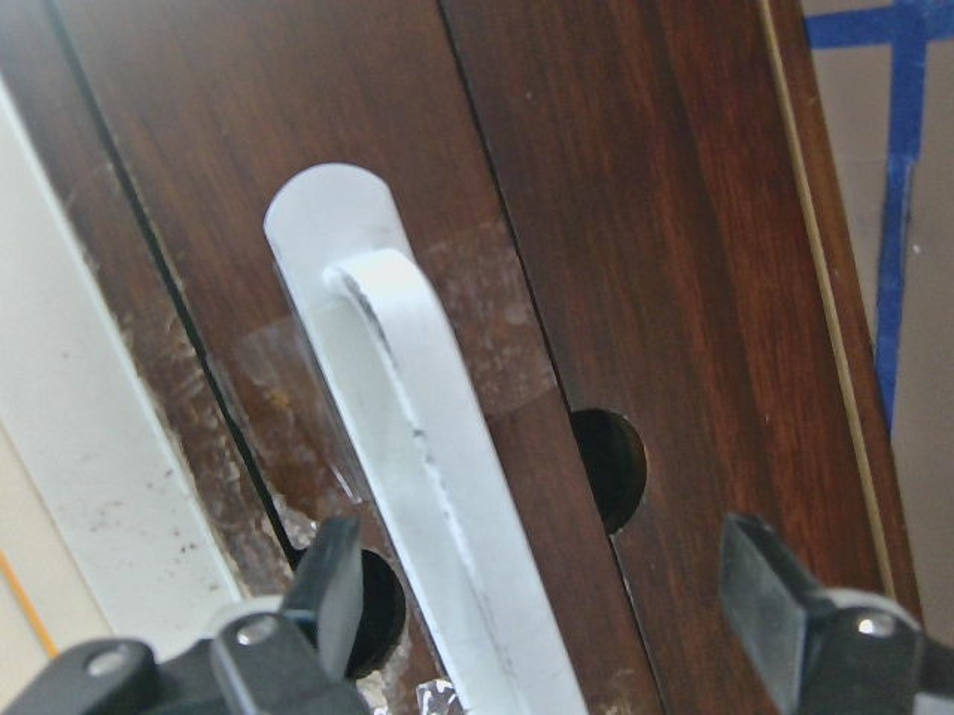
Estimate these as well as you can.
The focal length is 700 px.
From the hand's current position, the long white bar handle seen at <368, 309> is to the left.
